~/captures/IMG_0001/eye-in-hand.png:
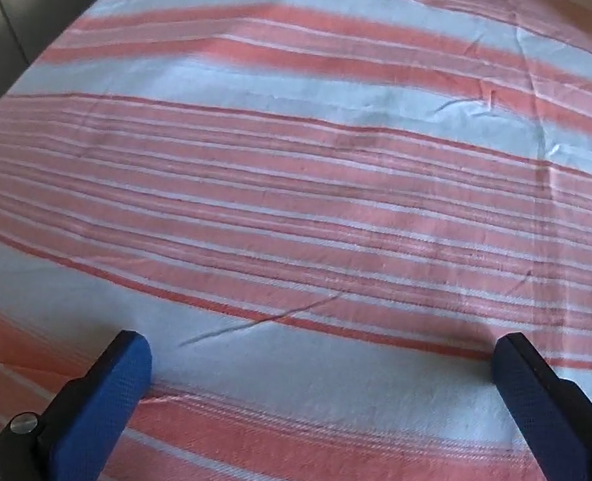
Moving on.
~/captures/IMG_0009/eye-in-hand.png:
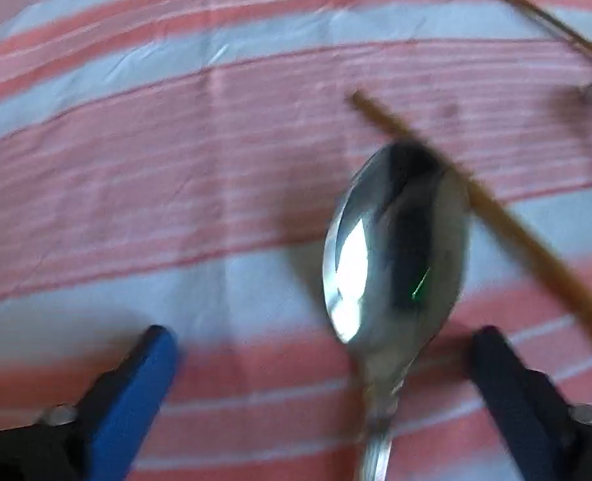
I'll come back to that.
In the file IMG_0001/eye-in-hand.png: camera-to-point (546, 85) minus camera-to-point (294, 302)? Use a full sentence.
From the viewpoint, point (546, 85) is farther than point (294, 302) by approximately 4 centimeters.
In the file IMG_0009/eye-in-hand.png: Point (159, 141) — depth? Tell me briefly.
Point (159, 141) is at a depth of 15 centimeters.
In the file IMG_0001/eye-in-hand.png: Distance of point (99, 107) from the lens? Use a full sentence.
From where the picture was taken, point (99, 107) is about 17 centimeters away.
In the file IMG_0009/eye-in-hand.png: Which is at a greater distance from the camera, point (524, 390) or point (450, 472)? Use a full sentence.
Of the two, point (524, 390) and point (450, 472), the farther is point (450, 472).
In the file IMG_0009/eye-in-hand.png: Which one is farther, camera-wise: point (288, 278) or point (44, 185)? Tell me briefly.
For point (288, 278) versus point (44, 185), the deeper object is point (44, 185).
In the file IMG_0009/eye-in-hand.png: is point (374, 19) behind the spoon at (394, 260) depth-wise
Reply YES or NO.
YES
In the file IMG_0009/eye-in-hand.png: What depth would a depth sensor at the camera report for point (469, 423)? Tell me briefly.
The camera's distance to point (469, 423) comes out to 10 centimeters.
